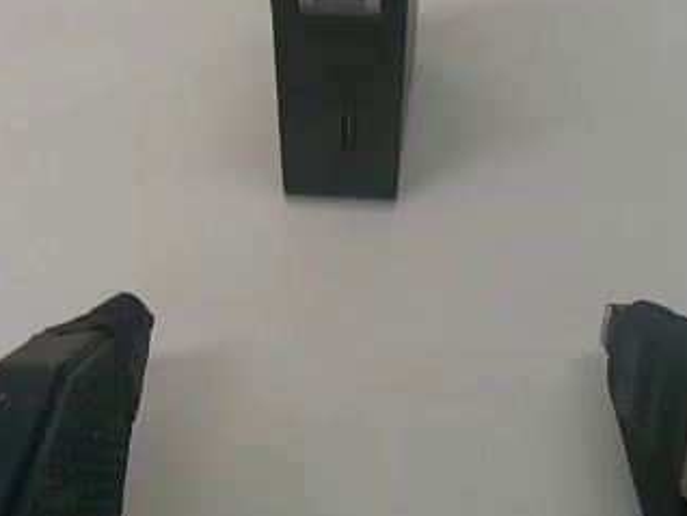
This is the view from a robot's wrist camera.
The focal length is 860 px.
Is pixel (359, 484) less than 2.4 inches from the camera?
No
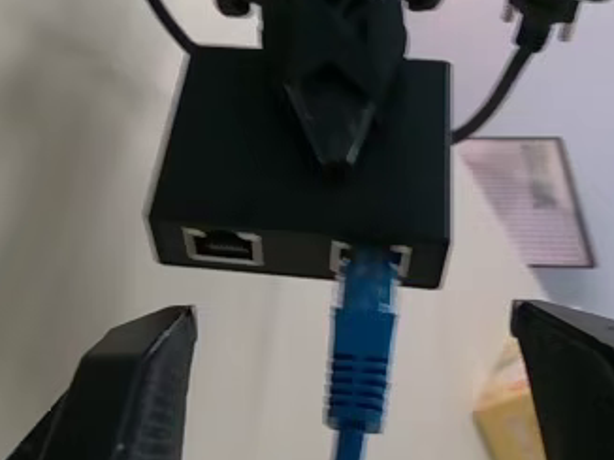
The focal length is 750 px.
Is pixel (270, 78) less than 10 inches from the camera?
Yes
